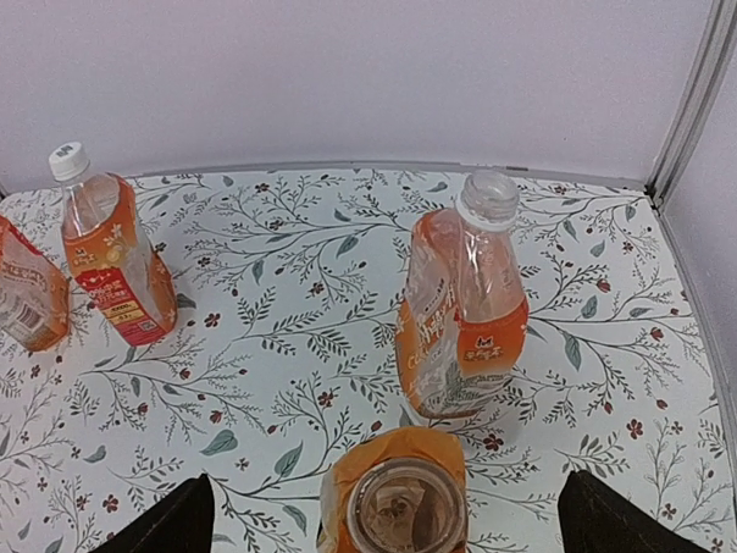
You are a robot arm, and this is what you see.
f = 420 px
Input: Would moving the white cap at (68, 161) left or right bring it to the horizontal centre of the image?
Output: Right.
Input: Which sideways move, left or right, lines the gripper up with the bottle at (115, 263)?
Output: Left.
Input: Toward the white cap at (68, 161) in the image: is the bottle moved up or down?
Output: Up.
